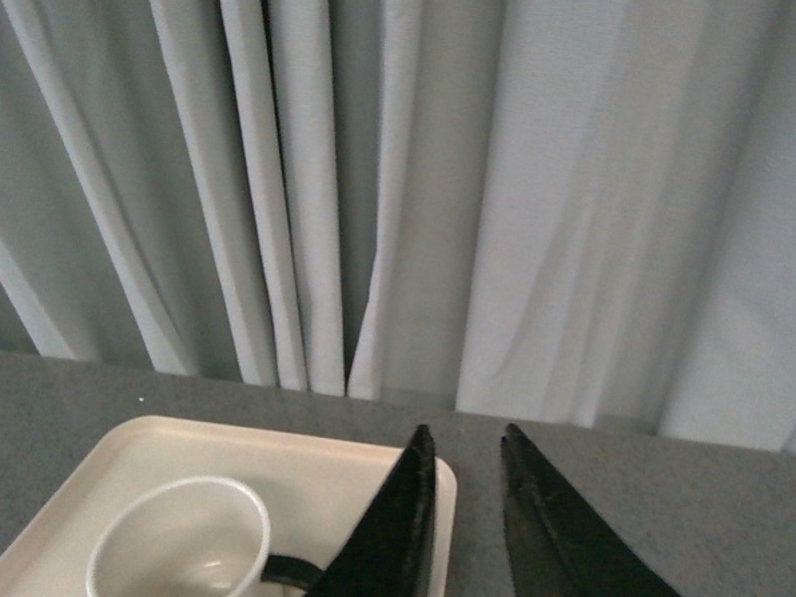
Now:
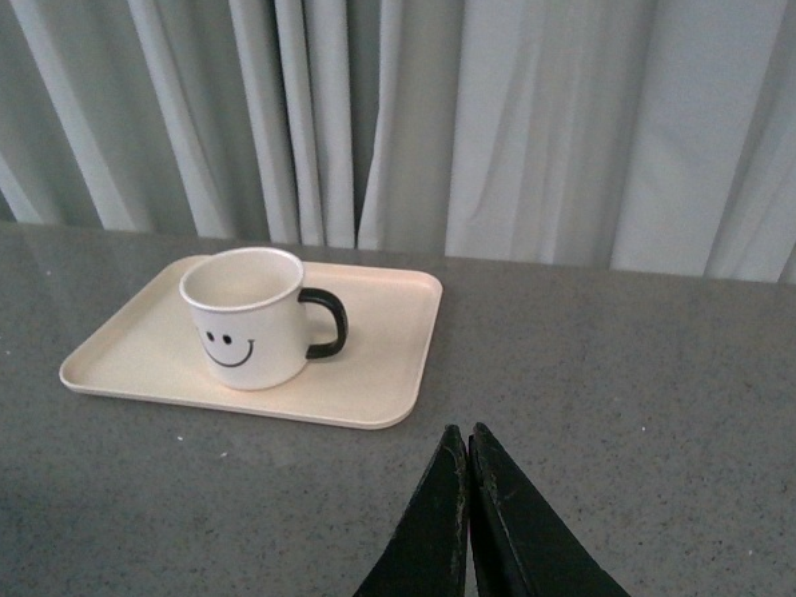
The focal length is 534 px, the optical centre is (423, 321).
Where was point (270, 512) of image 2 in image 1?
out of view
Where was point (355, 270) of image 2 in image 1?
[348, 446]
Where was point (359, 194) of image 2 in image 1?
[351, 338]
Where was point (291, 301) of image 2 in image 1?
[254, 592]
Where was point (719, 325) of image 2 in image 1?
out of view
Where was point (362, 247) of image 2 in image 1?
[354, 396]
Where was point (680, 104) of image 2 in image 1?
[777, 271]
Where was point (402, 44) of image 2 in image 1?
[410, 178]
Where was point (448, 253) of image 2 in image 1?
[460, 408]
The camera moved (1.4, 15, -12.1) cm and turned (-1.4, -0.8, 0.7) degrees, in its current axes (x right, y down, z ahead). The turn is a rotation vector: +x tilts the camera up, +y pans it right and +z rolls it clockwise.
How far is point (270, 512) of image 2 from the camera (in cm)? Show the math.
Same point in image 1: out of view, so can't triangulate
Depth by eye ≈ 34.4 cm
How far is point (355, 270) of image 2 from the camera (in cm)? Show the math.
Same point in image 1: (348, 446)
Lens distortion: small
Without the rotation = (348, 446) rotated by (1.4, 0.8, -0.7) degrees = (357, 433)
Disparity in y = 433 - 270 = 163 px
Pixels from centre = 433 - 321 = 112 px
Depth = (focal length · move down - pixels from centre · move ahead) / disparity = (534 · 15 - 112 · (-12.1)) / 163 = (8010 - (-1355.2)) / 163 = 9365.2 / 163 = 57.5 cm
